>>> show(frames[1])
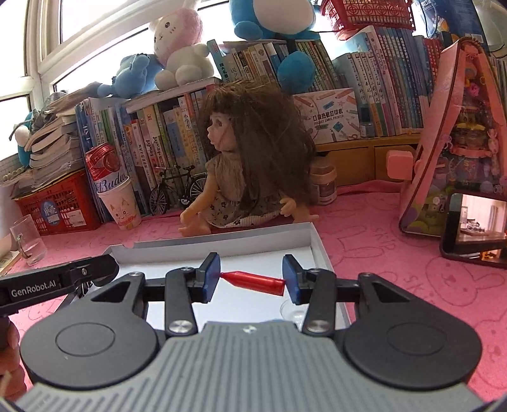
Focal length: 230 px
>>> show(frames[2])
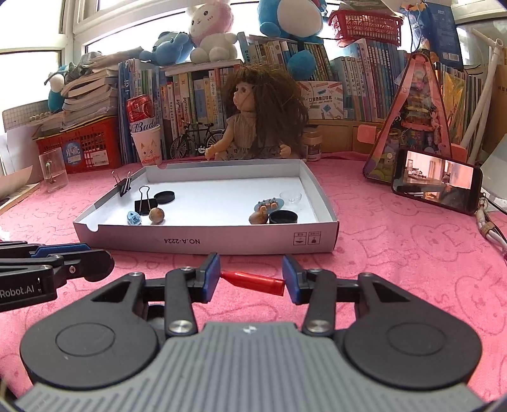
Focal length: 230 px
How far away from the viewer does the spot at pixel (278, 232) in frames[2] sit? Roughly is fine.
21 cm.
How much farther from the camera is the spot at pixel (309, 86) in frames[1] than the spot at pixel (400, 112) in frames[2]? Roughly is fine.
7 cm.
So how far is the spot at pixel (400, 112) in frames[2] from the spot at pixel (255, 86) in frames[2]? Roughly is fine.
28 cm.
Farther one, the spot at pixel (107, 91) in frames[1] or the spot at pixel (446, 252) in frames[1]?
The spot at pixel (107, 91) in frames[1].
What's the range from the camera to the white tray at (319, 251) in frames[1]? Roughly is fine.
24 cm.
